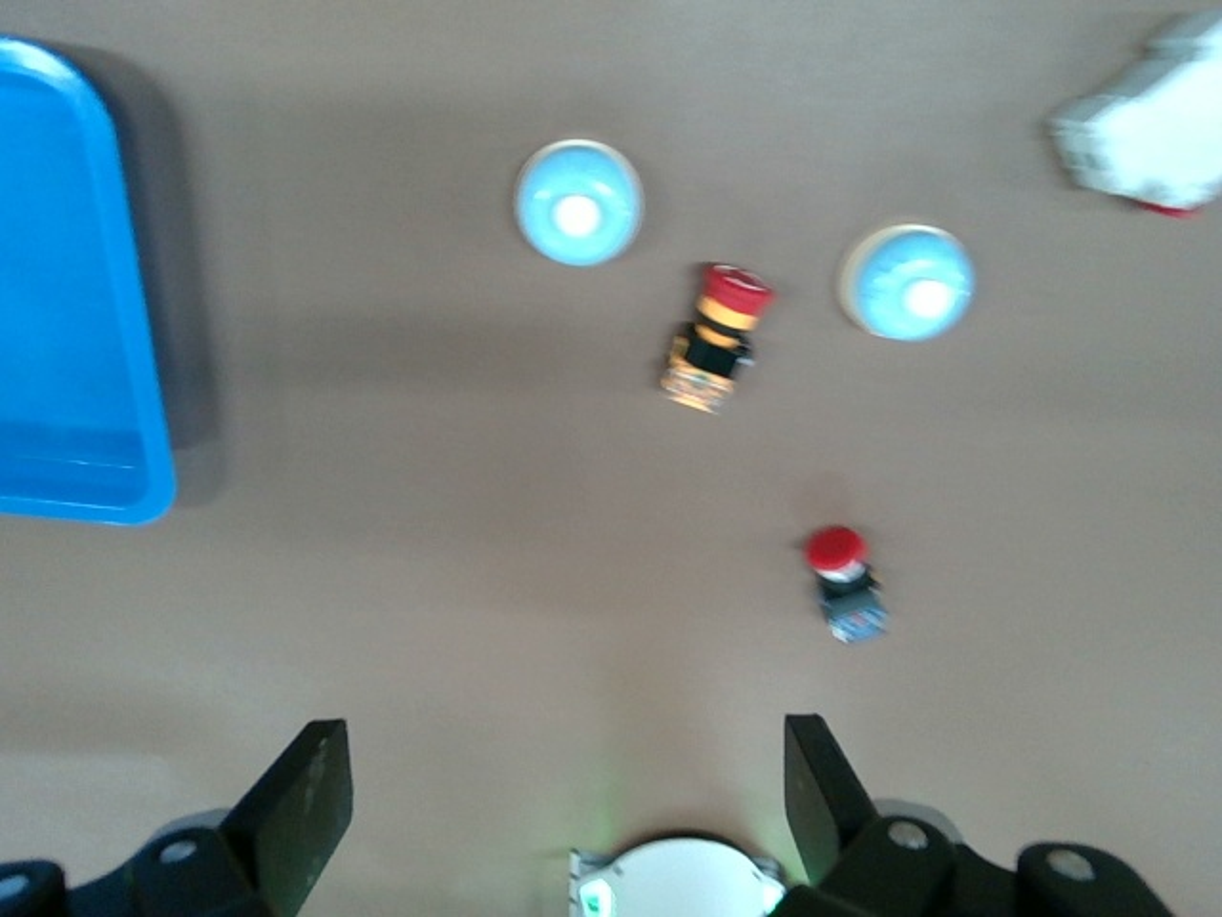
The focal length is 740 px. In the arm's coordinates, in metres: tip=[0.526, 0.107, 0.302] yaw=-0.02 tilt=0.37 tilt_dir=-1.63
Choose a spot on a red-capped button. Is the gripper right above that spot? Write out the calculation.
Red-capped button: pixel (833, 549)
Going straight down, the gripper lands at: (596, 325)
Gap right in the picture ≈ 0.152 m
Gap up in the picture ≈ -0.148 m
Picture right, in the arm's axes = (cos(yaw), sin(yaw)) = (cos(-0.02), sin(-0.02)) = (1.000, -0.020)
Picture up, in the arm's axes = (-sin(yaw), cos(yaw)) = (0.020, 1.000)
Move = gap right × picture right + gap up × picture up = 0.152 × (1.000, -0.020) + (-0.148) × (0.020, 1.000) = (0.149, -0.151) m
New position = tip + move = (0.526, 0.107) + (0.149, -0.151) = (0.675, -0.044) m
Distance to move = √(0.149² + (-0.151)²) = 0.212 m
Lined up (within 0.02 m)? 0.212 ≥ 0.02, so no
